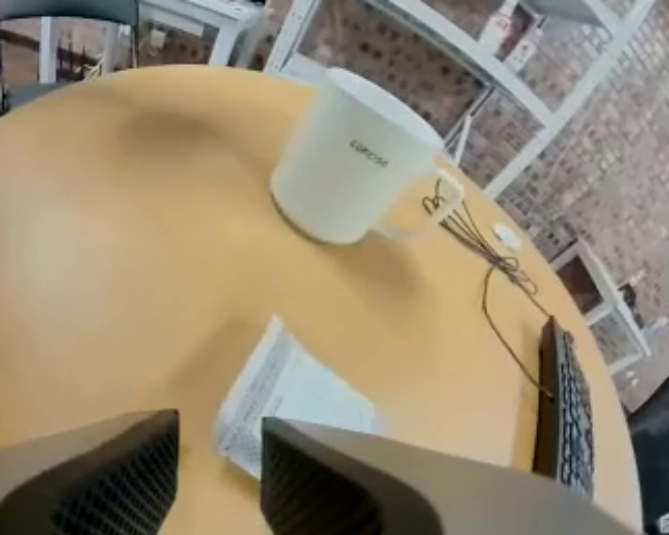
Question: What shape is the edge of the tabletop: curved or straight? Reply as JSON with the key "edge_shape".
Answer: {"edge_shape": "curved"}

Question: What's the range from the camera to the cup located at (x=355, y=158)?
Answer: 16.9 cm.

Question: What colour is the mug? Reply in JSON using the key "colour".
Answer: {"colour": "white"}

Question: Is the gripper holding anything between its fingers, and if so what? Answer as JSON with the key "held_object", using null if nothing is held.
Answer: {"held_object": null}

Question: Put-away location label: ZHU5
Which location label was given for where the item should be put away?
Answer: The put-away location label is ZHU5.

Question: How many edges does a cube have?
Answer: Twelve edges

